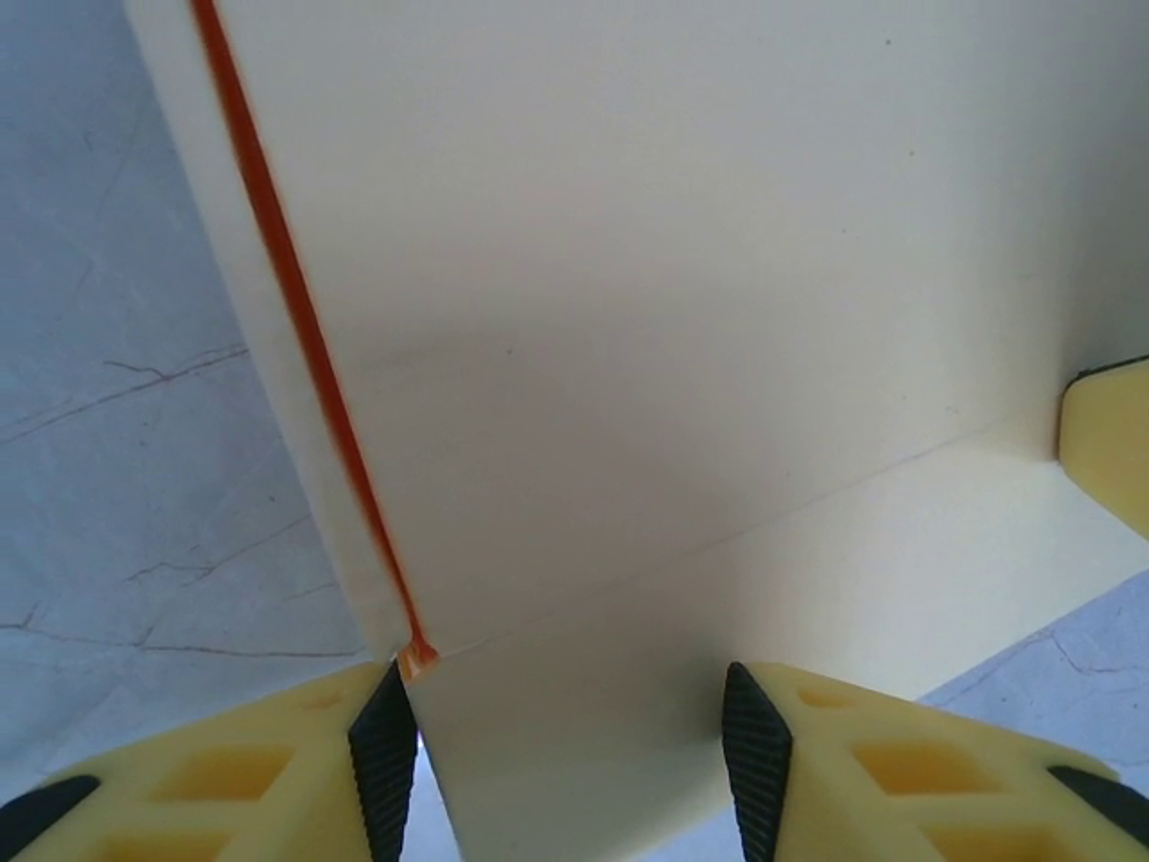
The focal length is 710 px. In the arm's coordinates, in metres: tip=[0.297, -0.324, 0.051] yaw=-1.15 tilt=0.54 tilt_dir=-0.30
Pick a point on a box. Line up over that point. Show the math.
Box: at (681, 325)
Where the gripper would land: (570, 700)
Offset right in the image ~ 0.010 m
Offset up in the image ~ 0.048 m
Image right, in the arm's axes = (cos(yaw), sin(yaw)) = (cos(-1.15), sin(-1.15)) = (0.408, -0.913)
Image up, in the arm's axes = (-sin(yaw), cos(yaw)) = (0.913, 0.408)
Move = offset right * image right + offset up * image up = 0.010 * (0.408, -0.913) + 0.048 * (0.913, 0.408) = (0.048, 0.010) m
Goal = tip + move = (0.297, -0.324) + (0.048, 0.010) = (0.345, -0.314) m
Distance to move = sqrt(0.048**2 + 0.010**2) = 0.049 m
Lined up before moving (within 0.02 m)? 0.049 >= 0.02, so no
